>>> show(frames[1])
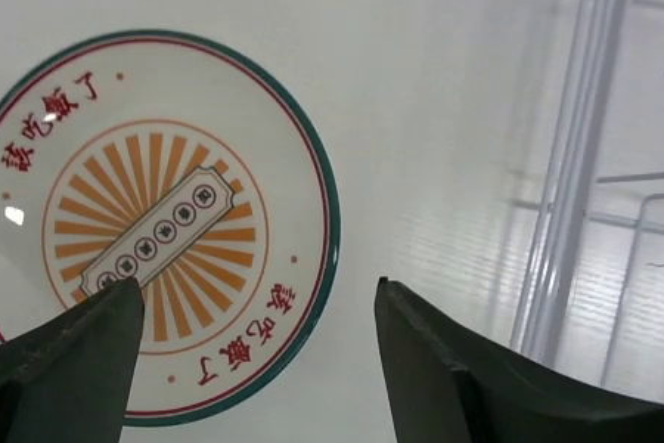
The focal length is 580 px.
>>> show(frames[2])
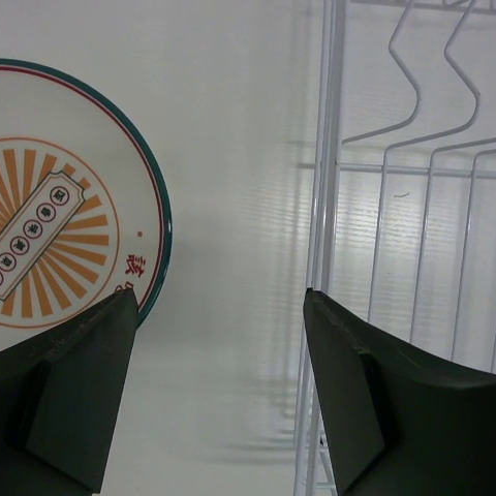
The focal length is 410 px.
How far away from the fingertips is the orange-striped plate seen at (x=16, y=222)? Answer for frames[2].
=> Estimated at 181 mm.
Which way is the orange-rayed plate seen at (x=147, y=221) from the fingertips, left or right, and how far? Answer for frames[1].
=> About 64 mm to the left, I think.
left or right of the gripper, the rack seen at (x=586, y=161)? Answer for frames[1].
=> Right, as far as I can tell.
